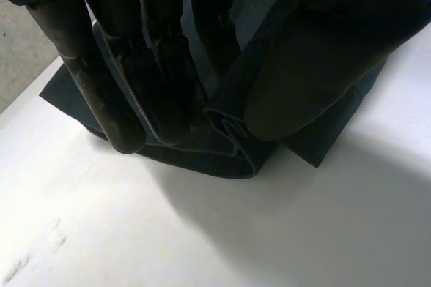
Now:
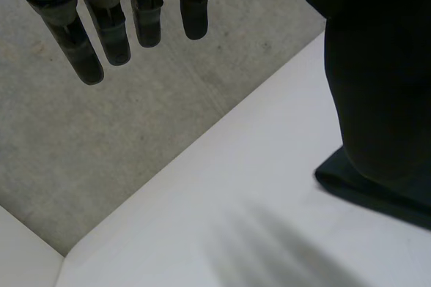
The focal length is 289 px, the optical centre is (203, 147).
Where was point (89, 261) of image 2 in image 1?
out of view
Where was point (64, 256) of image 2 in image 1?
out of view
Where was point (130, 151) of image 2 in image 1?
out of view
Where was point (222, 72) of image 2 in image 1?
out of view
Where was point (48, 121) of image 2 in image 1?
out of view
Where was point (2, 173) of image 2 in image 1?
out of view
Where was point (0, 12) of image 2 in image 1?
out of view
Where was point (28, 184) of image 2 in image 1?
out of view
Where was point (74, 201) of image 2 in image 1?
out of view
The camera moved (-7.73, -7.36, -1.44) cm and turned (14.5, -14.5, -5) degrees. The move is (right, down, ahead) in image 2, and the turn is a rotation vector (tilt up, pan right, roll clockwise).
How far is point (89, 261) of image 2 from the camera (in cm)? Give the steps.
Match in image 1: out of view, so can't triangulate
Depth ≈ 61.1 cm
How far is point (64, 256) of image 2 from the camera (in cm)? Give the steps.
Match in image 1: out of view, so can't triangulate
Depth ≈ 74.0 cm
